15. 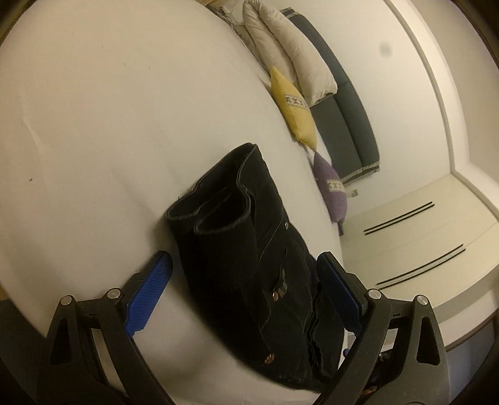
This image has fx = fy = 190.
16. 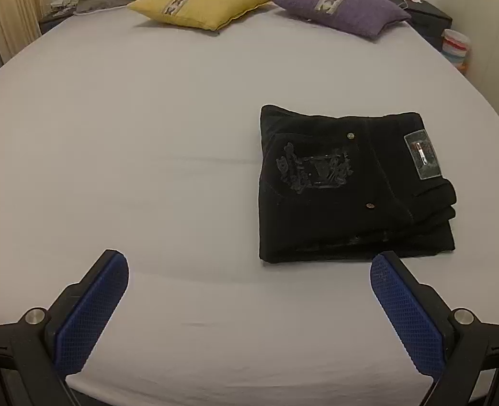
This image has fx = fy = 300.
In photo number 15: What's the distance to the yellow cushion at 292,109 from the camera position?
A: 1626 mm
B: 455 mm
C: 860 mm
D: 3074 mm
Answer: C
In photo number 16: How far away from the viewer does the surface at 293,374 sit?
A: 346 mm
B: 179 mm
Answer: B
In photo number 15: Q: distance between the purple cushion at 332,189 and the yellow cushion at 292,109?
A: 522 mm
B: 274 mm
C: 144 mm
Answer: A
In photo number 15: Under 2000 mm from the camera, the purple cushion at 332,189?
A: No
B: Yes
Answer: B
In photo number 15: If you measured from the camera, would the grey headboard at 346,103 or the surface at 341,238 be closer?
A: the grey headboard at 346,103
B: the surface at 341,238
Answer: A
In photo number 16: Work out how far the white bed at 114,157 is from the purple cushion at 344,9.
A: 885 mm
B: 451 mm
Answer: A
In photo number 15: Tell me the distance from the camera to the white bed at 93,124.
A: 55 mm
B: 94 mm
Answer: B
